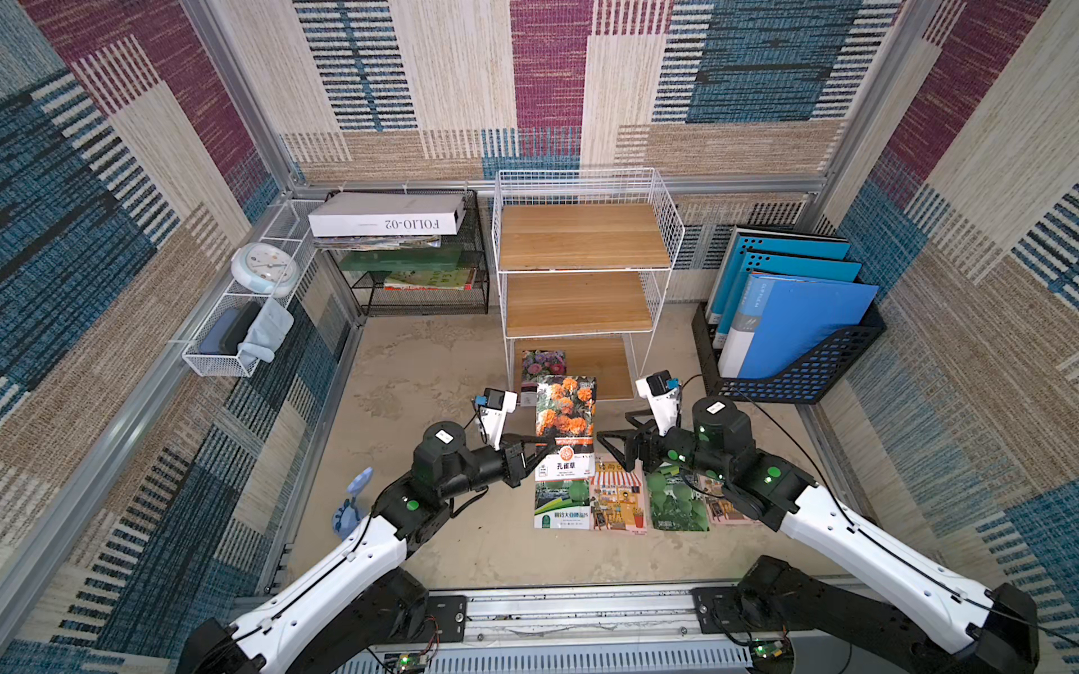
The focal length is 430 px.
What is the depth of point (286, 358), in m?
0.94
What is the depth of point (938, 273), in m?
0.72
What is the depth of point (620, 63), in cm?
78.1
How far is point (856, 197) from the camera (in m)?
0.90
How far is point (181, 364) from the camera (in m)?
0.64
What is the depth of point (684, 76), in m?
0.80
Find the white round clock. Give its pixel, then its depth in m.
(266, 269), 0.765 m
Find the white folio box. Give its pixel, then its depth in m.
(336, 213), 0.841 m
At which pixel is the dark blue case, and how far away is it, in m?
(230, 328), 0.662 m
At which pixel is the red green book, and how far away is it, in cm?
(449, 279), 102.8 cm
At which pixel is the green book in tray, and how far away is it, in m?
(445, 259), 1.033 m
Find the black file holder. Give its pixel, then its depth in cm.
(808, 376), 94.0 cm
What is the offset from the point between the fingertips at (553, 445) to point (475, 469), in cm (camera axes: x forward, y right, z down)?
-8.1, -11.8, 1.7
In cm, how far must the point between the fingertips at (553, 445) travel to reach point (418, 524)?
24.9
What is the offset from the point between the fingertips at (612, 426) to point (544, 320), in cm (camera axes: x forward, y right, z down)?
13.5, -11.7, -19.0
